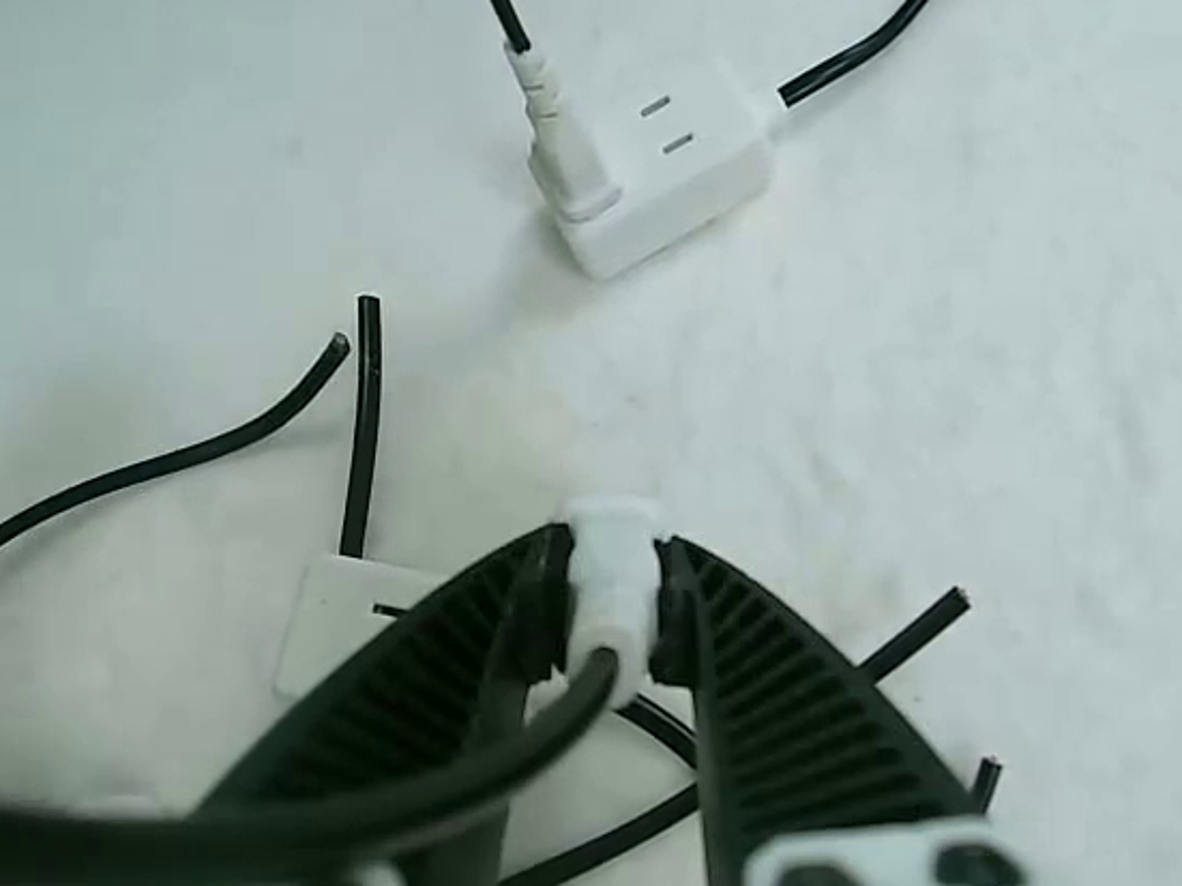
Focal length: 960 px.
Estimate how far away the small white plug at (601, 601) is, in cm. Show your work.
Real size ≈ 1.1 cm
Endpoints: (571, 601), (657, 601)
Apparent size = 657 - 571 = 86 px
Depth = focal length · real size / apparent size = 960 · 1.1 / 86 = 12.3 cm
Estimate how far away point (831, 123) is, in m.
0.218
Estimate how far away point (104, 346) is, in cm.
25.6
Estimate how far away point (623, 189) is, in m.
0.202
